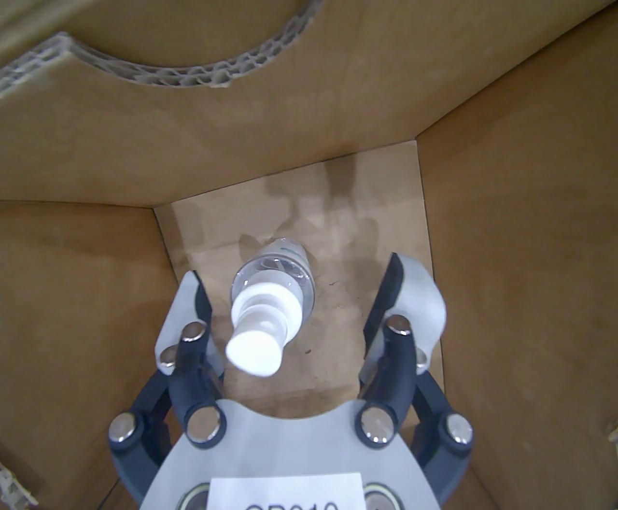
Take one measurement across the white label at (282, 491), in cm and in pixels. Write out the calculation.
Physical span: about 3.2 cm
Edge pixels: (209, 491), (363, 491)
Span in the image = 363 - 209 = 154 px
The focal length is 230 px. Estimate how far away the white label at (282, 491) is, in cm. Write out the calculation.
Distance from the camera = focal length * physical span / span in the image = 230 * 3.2 / 154 = 4.8 cm
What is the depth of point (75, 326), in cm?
11.4
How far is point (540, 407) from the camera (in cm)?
10.6
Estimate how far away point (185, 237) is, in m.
0.202
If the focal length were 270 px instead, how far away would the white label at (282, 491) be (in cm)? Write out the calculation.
Distance from the camera = focal length * physical span / span in the image = 270 * 3.2 / 154 = 5.6 cm
